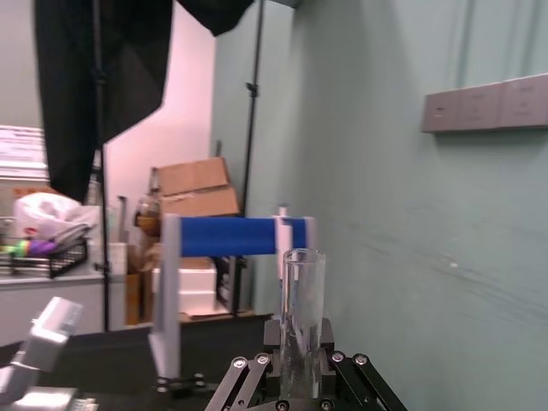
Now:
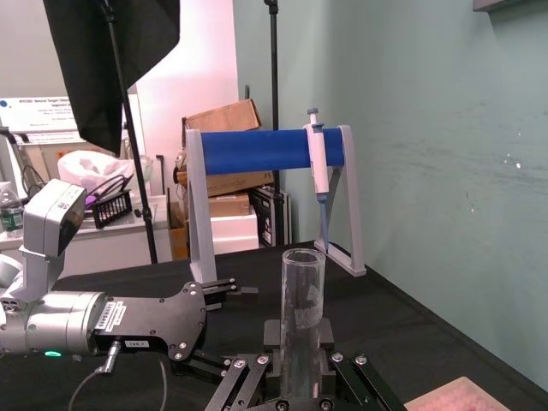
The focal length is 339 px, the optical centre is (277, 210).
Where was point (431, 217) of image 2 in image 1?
[380, 297]
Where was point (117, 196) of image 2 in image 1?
[75, 244]
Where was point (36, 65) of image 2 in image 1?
[5, 94]
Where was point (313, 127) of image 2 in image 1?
[282, 219]
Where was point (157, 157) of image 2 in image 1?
[120, 198]
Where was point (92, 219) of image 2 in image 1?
[45, 268]
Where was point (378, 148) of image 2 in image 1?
[336, 225]
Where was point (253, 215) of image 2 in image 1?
[212, 270]
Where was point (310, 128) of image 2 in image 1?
[278, 220]
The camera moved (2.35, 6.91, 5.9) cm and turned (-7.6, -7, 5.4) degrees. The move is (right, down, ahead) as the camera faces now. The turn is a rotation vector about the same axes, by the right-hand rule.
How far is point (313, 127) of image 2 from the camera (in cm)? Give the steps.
In image 1: (282, 219)
Lens distortion: small
Without the rotation = (282, 219) rotated by (7.6, 7, -5.4) degrees = (323, 171)
Disparity in y = 171 - 127 = 44 px
Pixels from centre = 171 - 210 = -39 px
Depth = (focal length * move down - pixels from centre * move ahead) / disparity = (339 * 6.91 - (-39) * 5.9) / 44 = (2342.49 - (-230.1)) / 44 = 2572.59 / 44 = 58.5 cm
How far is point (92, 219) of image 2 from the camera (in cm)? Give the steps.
In image 1: (45, 268)
Lens distortion: small
Without the rotation = (45, 268) rotated by (7.6, 7, -5.4) degrees = (108, 238)
Disparity in y = 238 - 219 = 19 px
Pixels from centre = 238 - 210 = 28 px
Depth = (focal length * move down - pixels from centre * move ahead) / disparity = (339 * 6.91 - 28 * 5.9) / 19 = (2342.49 - 165.2) / 19 = 2177.29 / 19 = 114.6 cm
